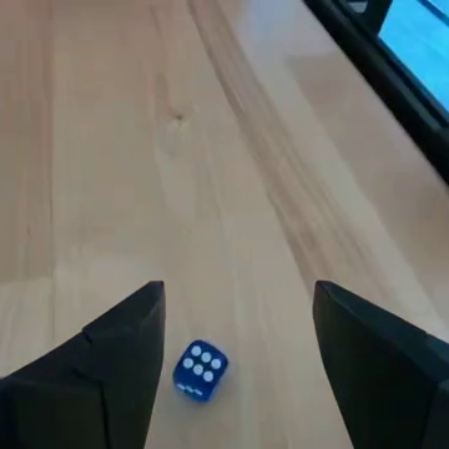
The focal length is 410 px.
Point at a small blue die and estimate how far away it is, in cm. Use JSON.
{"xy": [201, 367], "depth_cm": 12.7}
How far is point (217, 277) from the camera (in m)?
0.164
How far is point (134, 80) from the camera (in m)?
0.245
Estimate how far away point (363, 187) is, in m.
0.205
